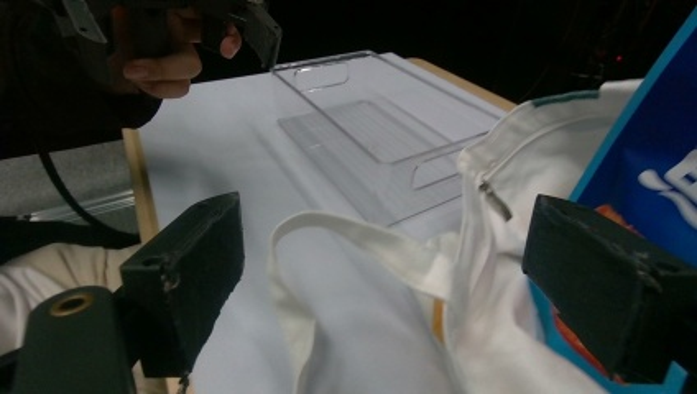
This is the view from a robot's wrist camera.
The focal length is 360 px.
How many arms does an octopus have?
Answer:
An octopus has eight arms.
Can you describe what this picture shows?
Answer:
Dark gripper jaws frame a white cloth bag with a strap and a blue package, with a clear plastic tray on a white table and a person's hand holding a dark device behind.
Which sits in front relative to the camera, the strap near 362,238 or the spot at pixel 612,332?
Answer:
spot at pixel 612,332
Now determine: the spot at pixel 119,187 or the spot at pixel 188,224, which is farther from the camera?
Answer:
spot at pixel 119,187
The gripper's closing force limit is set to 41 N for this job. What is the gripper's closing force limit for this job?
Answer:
The closing force limit is 41 N.
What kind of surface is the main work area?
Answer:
It is a white tabletop with a light wood-coloured edge.
If you measured from the camera, how much farther would the spot at pixel 446,61 be than the spot at pixel 171,357, in centimetres?
Answer:
175.9
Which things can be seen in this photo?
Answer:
Clear plastic tray, white cloth bag, blue package, a hand, gripper jaws
Where along the depth axis is the spot at pixel 212,137, counting from the camera, in centimetres?
Answer:
47.0
